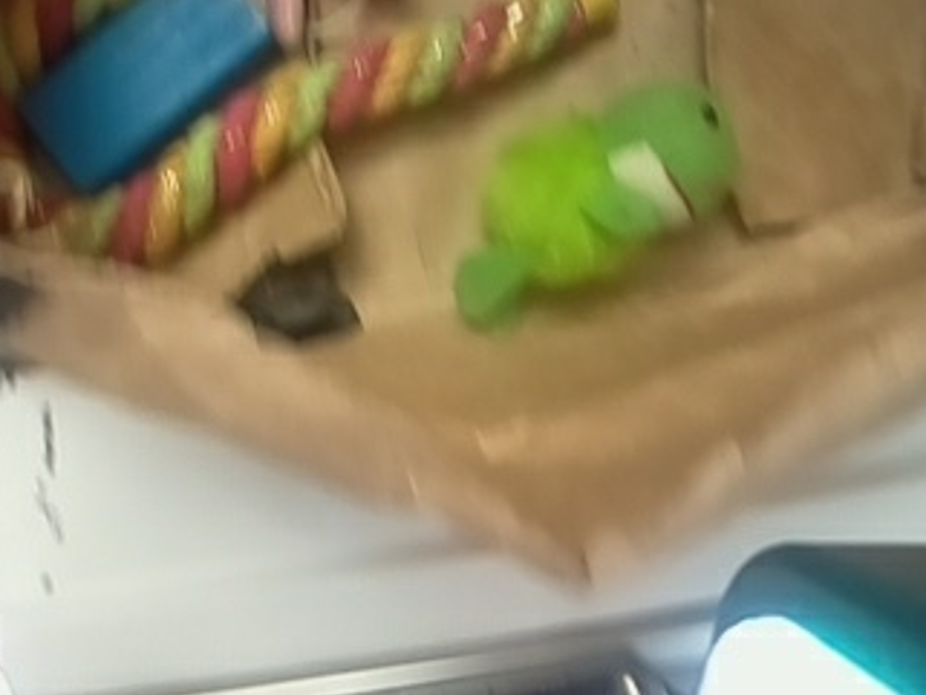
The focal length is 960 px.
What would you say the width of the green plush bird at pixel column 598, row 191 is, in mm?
Somewhere near 36 mm.
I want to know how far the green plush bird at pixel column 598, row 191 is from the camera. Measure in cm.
20.8 cm.
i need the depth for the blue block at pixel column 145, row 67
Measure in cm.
Approximately 22.4 cm.
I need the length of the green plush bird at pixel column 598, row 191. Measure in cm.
I make the green plush bird at pixel column 598, row 191 about 6.1 cm.
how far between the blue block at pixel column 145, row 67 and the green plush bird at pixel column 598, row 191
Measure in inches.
About 4.3 in apart.
